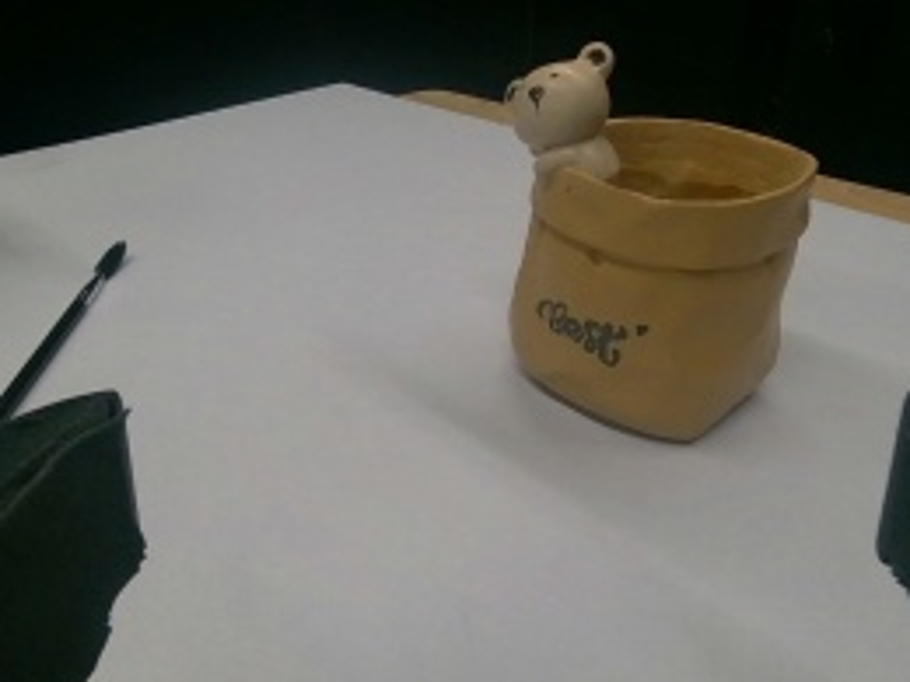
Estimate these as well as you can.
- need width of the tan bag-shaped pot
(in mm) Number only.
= 74
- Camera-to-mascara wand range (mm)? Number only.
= 269
